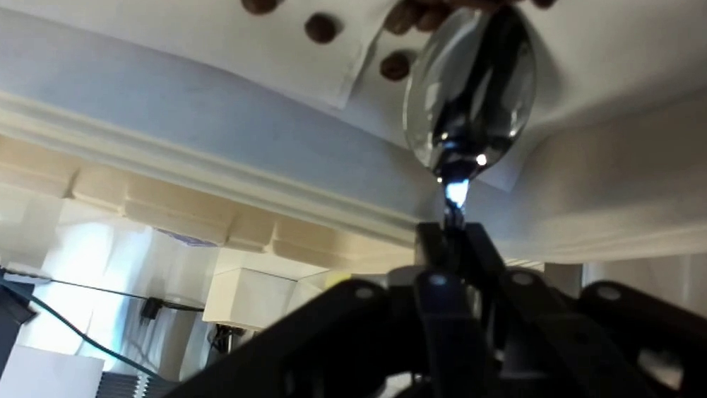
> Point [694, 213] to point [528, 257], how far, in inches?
about 2.3 in
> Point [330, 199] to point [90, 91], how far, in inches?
about 3.0 in
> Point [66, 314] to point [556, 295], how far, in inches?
about 59.0 in
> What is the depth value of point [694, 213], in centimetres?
about 13.1 cm
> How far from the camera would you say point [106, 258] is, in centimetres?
about 71.7 cm
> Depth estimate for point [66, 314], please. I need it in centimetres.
about 135.8 cm
